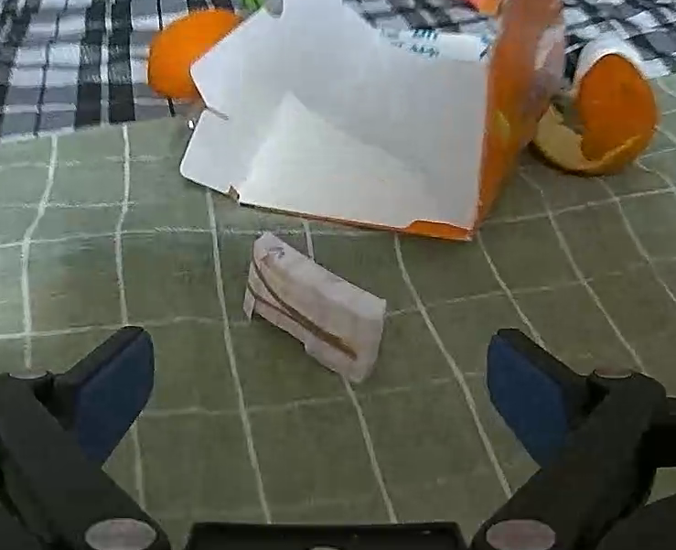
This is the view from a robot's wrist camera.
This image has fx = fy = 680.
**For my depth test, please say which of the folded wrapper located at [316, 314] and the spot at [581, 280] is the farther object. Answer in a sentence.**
That's the spot at [581, 280].

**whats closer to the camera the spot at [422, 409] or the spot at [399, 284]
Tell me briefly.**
the spot at [422, 409]

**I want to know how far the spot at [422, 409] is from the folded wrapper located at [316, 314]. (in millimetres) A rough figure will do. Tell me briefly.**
roughly 39 mm

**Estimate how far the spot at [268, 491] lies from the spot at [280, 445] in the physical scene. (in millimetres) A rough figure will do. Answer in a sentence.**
I get 14 mm.

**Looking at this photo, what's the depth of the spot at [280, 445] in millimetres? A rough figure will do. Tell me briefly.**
173 mm or so.

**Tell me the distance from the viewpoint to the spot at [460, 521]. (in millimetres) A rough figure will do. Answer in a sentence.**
Its depth is about 159 mm.

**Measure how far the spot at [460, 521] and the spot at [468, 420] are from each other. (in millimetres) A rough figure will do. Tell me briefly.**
31 mm or so.

